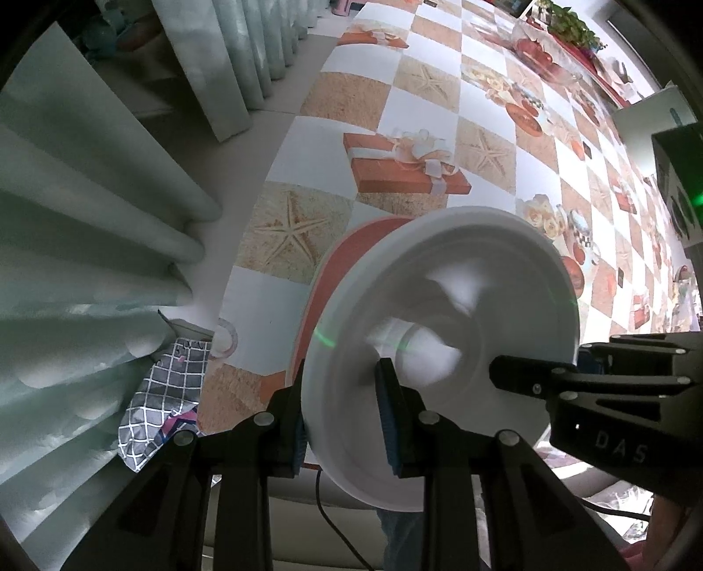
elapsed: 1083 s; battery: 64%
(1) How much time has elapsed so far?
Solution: 1083 seconds.
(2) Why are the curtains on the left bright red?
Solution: They aren't red; they're a pale grey-green.
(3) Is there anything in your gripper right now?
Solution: Yes, a round white dish is at my gripper's jaws.
(4) Does the white plate near <444, 347> or the table near <440, 110> sit farther from the camera? Reply in plain English.
Solution: Measured from the camera, the farther of the white plate near <444, 347> and the table near <440, 110> is the table.
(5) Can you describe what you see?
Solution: A black gripper is at a round white dish over a long table with a checkered, starfish-patterned cover, with pale curtains hanging on the left.
